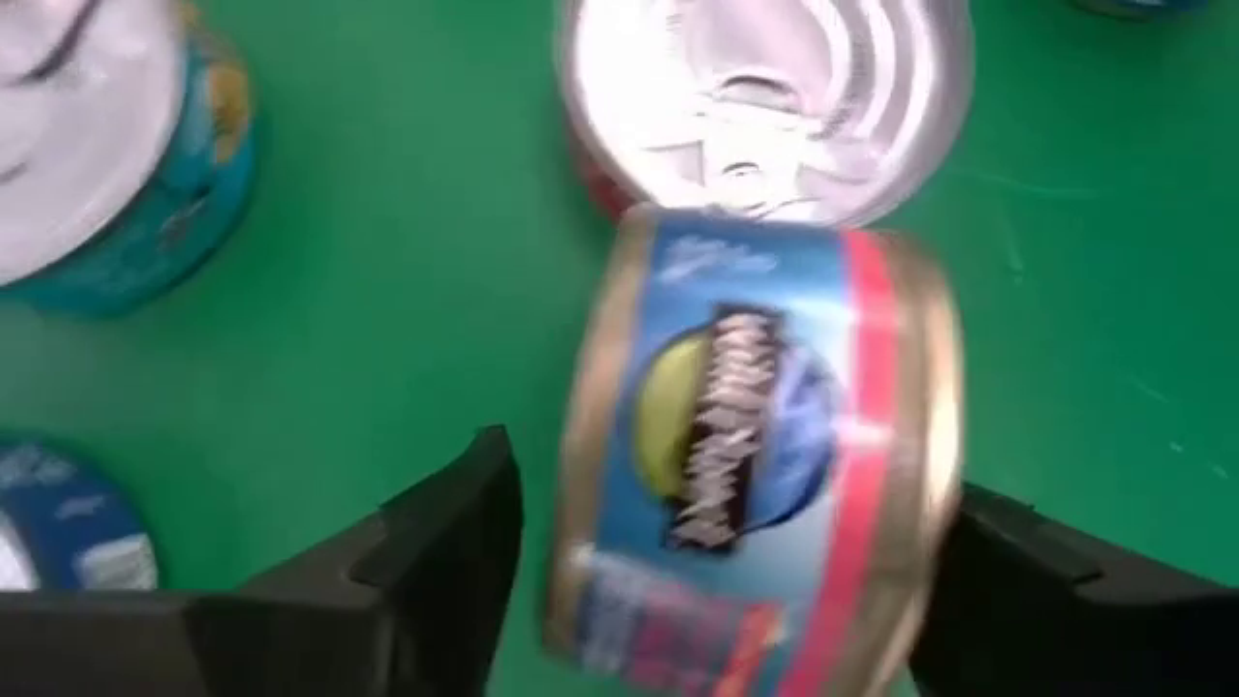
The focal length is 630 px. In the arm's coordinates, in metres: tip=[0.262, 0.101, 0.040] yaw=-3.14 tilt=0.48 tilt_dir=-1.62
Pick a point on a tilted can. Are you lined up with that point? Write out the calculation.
Tilted can: pixel (755, 465)
Spot straight below the gripper: (688, 459)
Offset right in the image ≈ 0.003 m
Offset up in the image ≈ 0.001 m
Image right, in the arm's axes = (cos(yaw), sin(yaw)) = (cos(-3.14), sin(-3.14)) = (-1.000, -0.002)
Image up, in the arm's axes = (-sin(yaw), cos(yaw)) = (0.002, -1.000)
Move = offset right × image right + offset up × image up = 0.003 × (-1.000, -0.002) + 0.001 × (0.002, -1.000) = (-0.003, -0.001) m
Target = tip + move = (0.262, 0.101) + (-0.003, -0.001) = (0.259, 0.100) m
Length of the move = √((-0.003)² + (-0.001)²) = 0.003 m
Lined up (within 0.02 m)? 0.003 < 0.02, so yes
